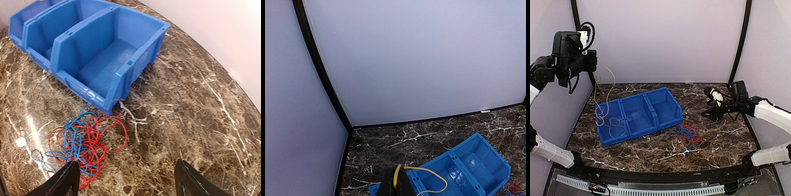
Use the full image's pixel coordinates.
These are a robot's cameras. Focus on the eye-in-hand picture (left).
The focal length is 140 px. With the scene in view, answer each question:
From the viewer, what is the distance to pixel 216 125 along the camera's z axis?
29.6cm

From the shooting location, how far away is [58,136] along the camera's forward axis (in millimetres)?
255

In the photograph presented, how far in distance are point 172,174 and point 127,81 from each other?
0.657ft

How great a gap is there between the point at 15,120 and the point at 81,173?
0.202m

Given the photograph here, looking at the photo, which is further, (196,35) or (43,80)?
(196,35)

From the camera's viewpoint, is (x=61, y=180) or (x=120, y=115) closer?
(x=61, y=180)

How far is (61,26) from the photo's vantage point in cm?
35.8

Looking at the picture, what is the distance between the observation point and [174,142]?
0.886ft

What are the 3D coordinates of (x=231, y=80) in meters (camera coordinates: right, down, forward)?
(0.348, -0.059, 0.375)

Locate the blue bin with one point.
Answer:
(134, 69)

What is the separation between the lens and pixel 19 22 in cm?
32.8

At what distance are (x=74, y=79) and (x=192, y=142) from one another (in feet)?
0.913

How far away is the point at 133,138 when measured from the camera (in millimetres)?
268

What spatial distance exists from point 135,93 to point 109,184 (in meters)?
0.201

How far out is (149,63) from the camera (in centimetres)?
36.8

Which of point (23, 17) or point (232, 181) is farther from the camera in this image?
point (23, 17)

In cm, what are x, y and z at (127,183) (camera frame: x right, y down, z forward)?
(0.1, 15.6, 22.5)

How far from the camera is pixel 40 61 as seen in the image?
28.2cm
